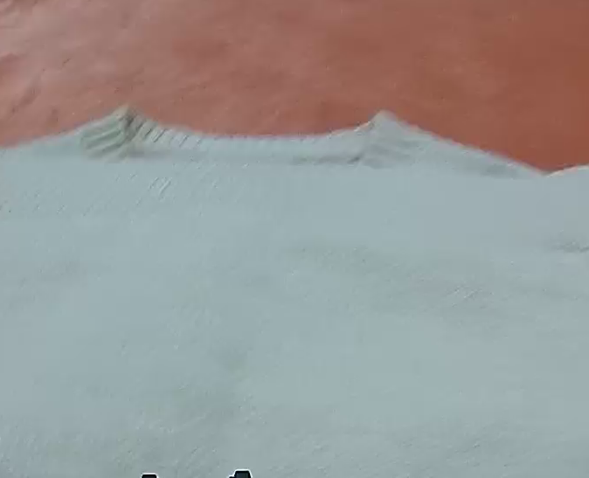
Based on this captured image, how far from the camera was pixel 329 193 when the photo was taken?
0.770 ft

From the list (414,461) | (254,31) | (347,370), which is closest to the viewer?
(414,461)

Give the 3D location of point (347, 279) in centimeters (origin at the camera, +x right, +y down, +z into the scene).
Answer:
(1.9, 1.4, 19.1)

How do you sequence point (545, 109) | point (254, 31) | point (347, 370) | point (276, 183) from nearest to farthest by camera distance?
point (347, 370) < point (276, 183) < point (545, 109) < point (254, 31)

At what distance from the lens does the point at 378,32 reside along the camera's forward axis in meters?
0.425

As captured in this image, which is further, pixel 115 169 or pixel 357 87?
pixel 357 87

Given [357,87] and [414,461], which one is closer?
[414,461]

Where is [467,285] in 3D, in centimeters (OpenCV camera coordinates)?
(6.3, 1.4, 18.9)

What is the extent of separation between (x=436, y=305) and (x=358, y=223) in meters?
0.050

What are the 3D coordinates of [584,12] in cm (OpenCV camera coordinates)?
(34.0, -27.5, 51.9)

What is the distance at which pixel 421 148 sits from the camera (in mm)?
271

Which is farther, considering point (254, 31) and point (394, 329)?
point (254, 31)

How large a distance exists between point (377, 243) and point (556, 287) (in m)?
0.073

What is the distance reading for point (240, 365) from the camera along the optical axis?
0.529ft

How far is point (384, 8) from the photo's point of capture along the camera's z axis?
471 millimetres

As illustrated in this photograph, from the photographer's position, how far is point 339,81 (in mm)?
359

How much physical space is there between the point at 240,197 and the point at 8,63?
13.77 inches

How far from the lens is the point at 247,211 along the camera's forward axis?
0.735ft

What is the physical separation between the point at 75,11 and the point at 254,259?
0.478 meters

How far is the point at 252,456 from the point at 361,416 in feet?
0.110

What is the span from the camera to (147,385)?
154mm

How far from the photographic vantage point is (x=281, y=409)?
0.149 metres

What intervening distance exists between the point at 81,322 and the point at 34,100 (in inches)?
10.65
